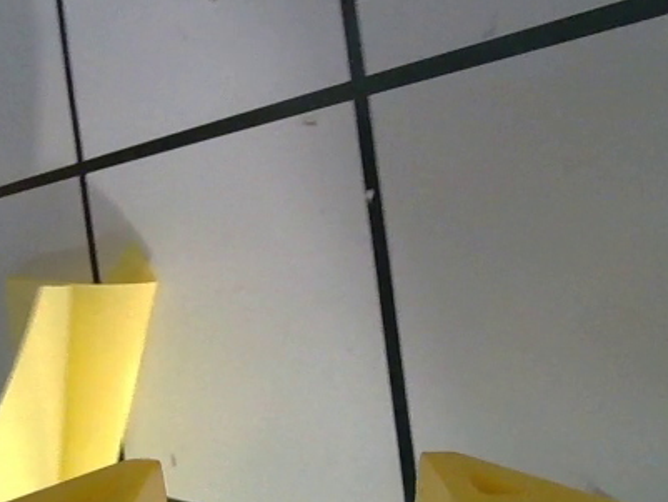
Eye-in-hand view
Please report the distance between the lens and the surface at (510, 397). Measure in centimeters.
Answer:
Depth: 12.5 cm.
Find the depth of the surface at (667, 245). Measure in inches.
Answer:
Around 4.3 in.
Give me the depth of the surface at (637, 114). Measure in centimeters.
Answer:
That's 10.9 cm.
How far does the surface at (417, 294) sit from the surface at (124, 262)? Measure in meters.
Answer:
Approximately 0.093 m.
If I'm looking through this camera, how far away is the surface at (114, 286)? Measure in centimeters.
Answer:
That's 16.7 cm.
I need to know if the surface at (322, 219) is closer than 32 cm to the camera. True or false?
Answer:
True.
